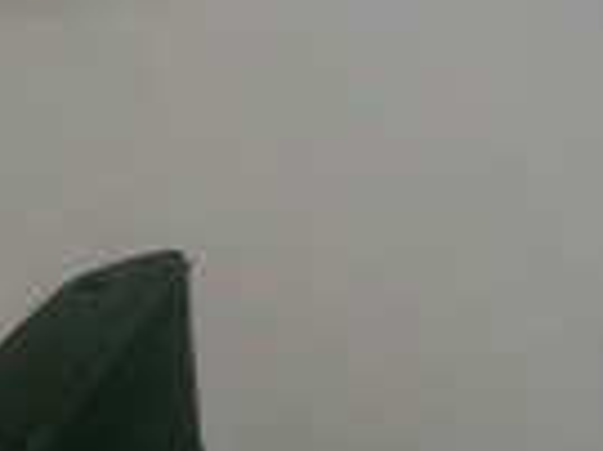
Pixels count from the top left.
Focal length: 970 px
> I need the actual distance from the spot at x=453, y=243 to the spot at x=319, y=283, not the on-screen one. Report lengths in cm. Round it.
3 centimeters
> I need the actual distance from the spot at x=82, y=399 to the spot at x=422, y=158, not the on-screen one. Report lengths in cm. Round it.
15 centimeters
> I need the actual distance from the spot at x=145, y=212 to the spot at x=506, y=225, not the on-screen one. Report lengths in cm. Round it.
8 centimeters
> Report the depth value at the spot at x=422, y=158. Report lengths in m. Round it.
0.22 meters
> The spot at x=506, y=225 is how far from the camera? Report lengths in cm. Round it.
20 centimeters
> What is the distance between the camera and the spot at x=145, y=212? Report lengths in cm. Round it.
21 centimeters
